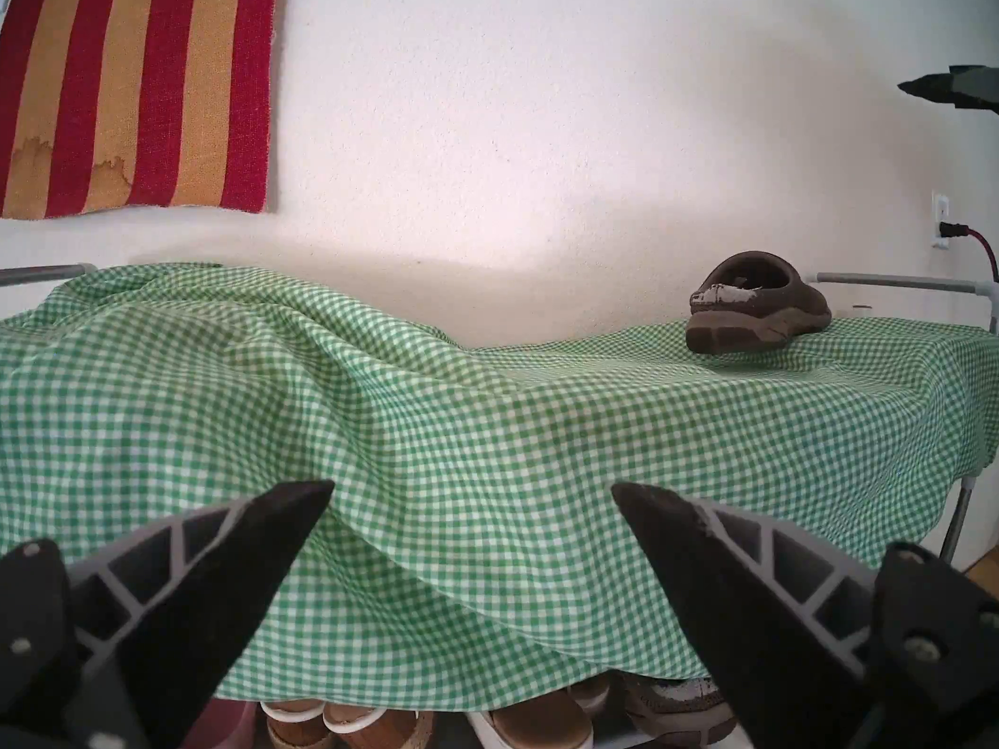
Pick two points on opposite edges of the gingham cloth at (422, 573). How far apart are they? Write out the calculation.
Actual span ≈ 18.1 cm
Opposite edges: (412, 707), (441, 332)
Span in pixels = √((441 − 412)² + (707 − 332)²) = 376 px
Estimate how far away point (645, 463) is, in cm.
20.4
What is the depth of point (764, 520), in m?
0.080
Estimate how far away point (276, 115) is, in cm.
45.5
